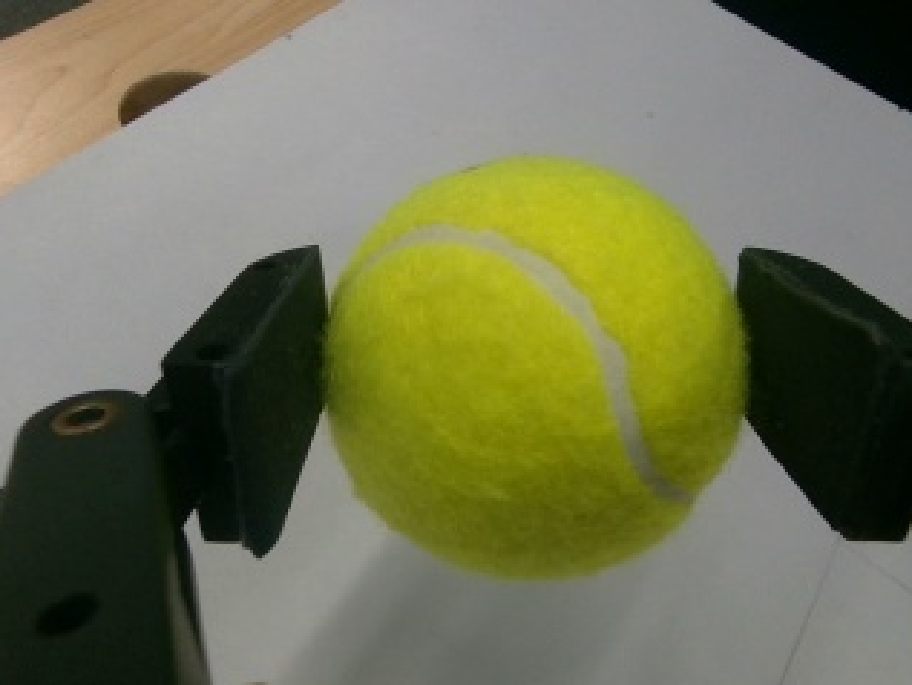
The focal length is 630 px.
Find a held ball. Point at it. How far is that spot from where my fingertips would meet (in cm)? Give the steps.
Where the fingertips would meet: at (515, 318), depth ≈ 10.8 cm
Held ball: at (533, 364), depth ≈ 7.2 cm
Forward = object depth - fingertip depth = 7.2 - 10.8 = -3.6 cm
Right of the fingertips ≈ 0.0 cm
Down from the fingertips ≈ 0.7 cm
Total distance = sqrt(forward^2 + right^2 + down^2) = sqrt((-3.6)^2 + 0.0^2 + 0.7^2) = 3.7 cm
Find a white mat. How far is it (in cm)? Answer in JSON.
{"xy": [456, 87], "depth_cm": 28.6}
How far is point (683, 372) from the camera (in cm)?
7.9
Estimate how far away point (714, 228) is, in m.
0.269
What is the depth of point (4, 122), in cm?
26.4
